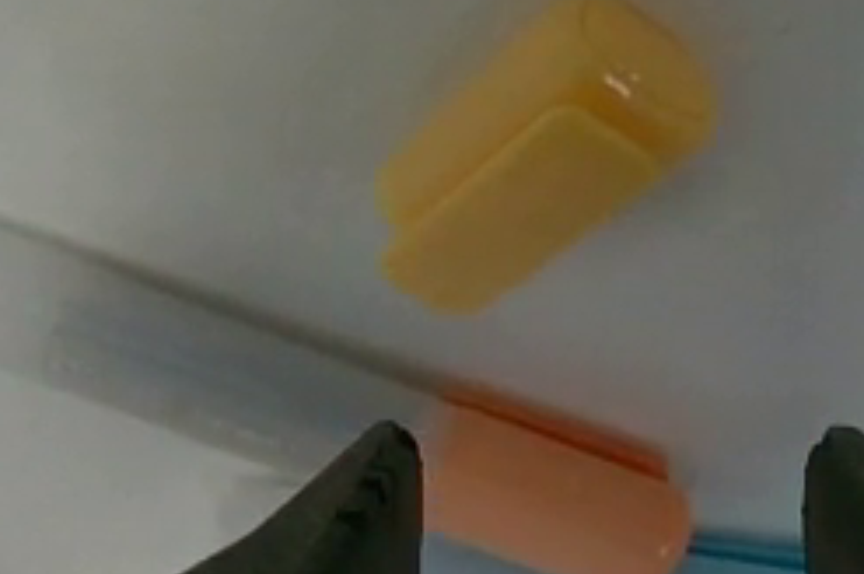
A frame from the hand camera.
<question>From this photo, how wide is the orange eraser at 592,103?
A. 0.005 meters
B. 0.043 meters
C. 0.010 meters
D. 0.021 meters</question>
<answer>D</answer>
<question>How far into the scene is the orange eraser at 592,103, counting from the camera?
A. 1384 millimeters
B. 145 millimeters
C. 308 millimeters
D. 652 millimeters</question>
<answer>B</answer>
